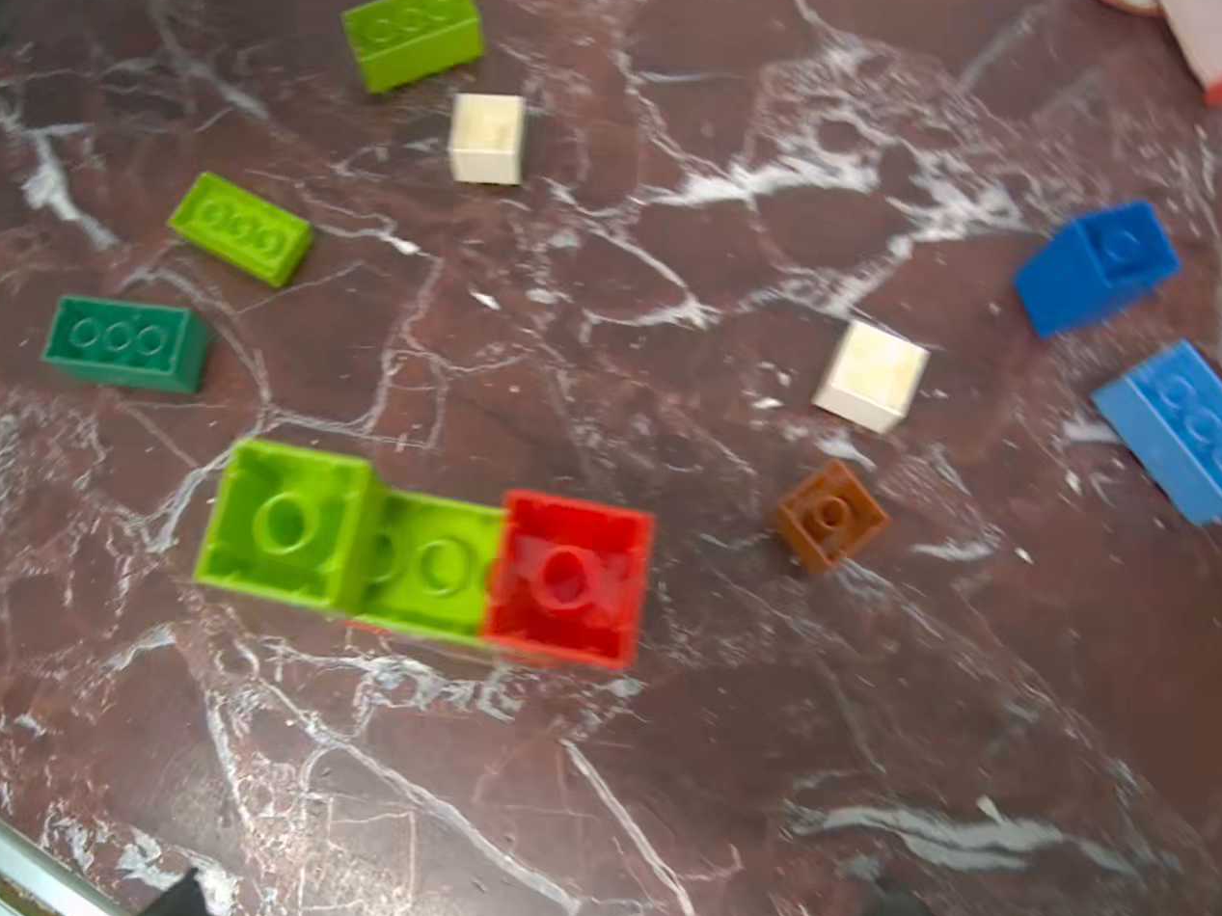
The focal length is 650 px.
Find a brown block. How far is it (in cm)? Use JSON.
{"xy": [830, 515], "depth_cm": 27.2}
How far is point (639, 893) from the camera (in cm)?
26.0
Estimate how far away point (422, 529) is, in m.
0.164
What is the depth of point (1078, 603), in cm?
27.6
